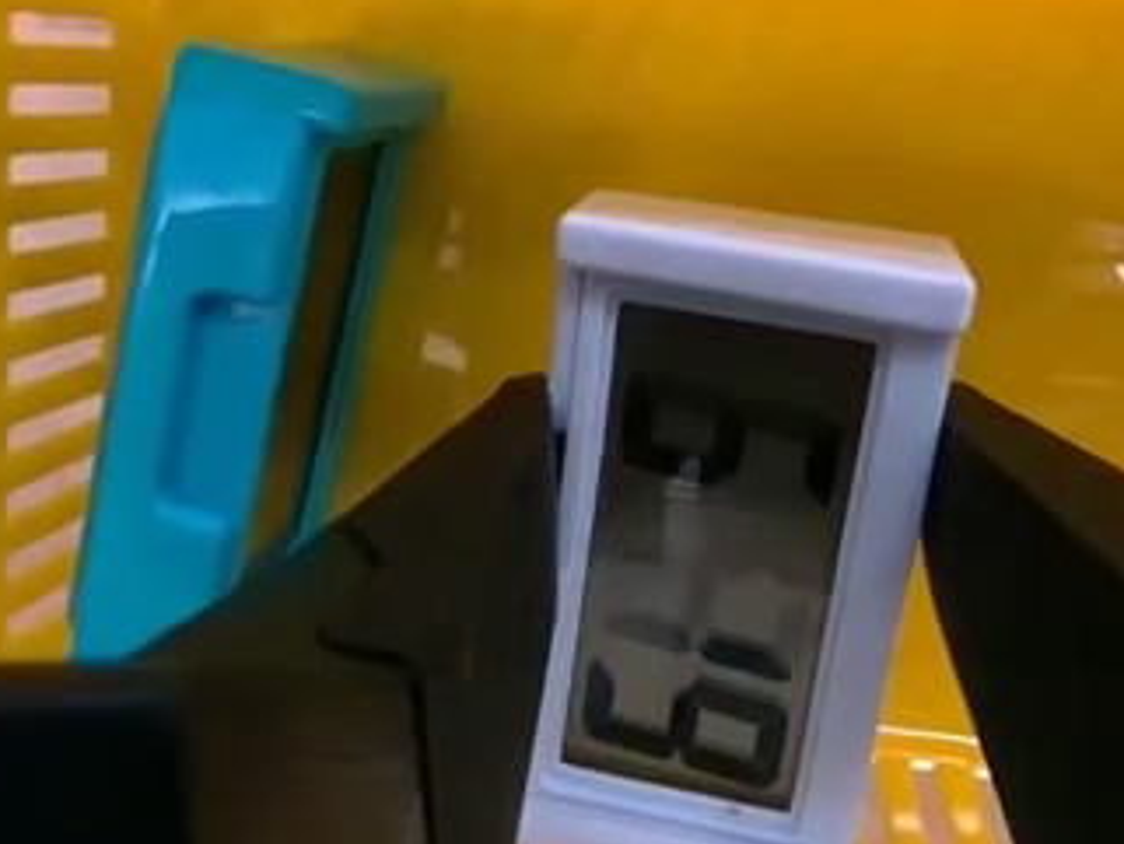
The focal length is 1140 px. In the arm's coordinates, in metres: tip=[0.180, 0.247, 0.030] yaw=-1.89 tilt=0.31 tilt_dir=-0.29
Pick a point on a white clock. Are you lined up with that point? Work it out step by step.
White clock: pixel (737, 530)
Going straight down, the gripper lands at: (736, 453)
Offset right in the picture: about -0.001 m
Offset up in the picture: about -0.003 m
Picture right, in the arm's axes = (cos(yaw), sin(yaw)) = (cos(-1.89), sin(-1.89)) = (-0.314, -0.949)
Picture up, in the arm's axes = (-sin(yaw), cos(yaw)) = (0.949, -0.314)
Move = offset right * picture right + offset up * picture up = -0.001 * (-0.314, -0.949) + (-0.003) * (0.949, -0.314) = (-0.003, 0.002) m
New position = tip + move = (0.180, 0.247) + (-0.003, 0.002) = (0.177, 0.249) m
Length of the move = sqrt((-0.003)^2 + 0.002^2) = 0.004 m
Lined up (within 0.02 m)? 0.004 < 0.02, so yes
